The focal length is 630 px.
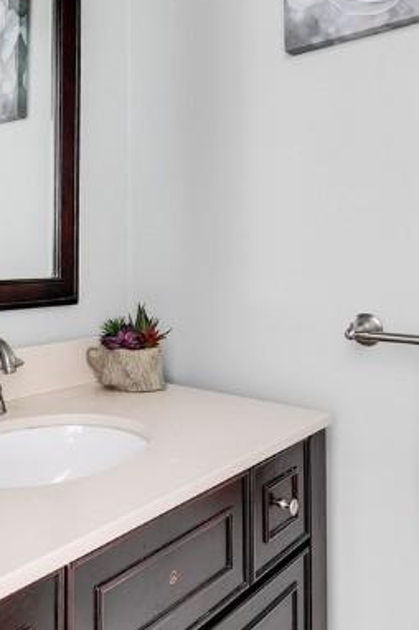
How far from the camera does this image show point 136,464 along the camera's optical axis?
3.32ft

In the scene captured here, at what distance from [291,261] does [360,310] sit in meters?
0.18

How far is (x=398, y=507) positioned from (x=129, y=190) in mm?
957

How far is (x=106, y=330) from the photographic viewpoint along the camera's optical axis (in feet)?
5.11

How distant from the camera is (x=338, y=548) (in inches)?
55.8

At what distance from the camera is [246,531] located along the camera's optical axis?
3.66ft

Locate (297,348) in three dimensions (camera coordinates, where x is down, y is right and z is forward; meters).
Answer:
(0.06, 0.19, 1.42)

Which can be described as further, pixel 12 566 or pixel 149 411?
pixel 149 411

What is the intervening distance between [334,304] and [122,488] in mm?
640

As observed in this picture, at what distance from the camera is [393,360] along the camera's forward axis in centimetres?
130

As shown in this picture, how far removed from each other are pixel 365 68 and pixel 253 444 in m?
0.76

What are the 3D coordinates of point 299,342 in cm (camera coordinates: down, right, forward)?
(5, 19, 141)

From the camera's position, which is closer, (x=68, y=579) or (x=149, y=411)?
(x=68, y=579)

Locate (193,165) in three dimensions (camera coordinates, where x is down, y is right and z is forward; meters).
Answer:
(-0.37, -0.04, 1.53)

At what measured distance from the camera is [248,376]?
150 cm

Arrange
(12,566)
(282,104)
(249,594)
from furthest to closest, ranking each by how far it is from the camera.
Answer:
(282,104) > (249,594) > (12,566)

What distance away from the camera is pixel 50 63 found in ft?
4.60

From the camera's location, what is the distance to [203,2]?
146 centimetres

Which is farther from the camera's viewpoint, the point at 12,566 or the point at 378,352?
the point at 378,352

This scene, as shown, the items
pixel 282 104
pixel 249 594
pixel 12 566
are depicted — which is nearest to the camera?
pixel 12 566

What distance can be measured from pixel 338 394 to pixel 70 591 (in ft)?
2.44

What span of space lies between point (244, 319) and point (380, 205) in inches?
15.9

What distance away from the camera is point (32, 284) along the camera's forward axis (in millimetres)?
1392
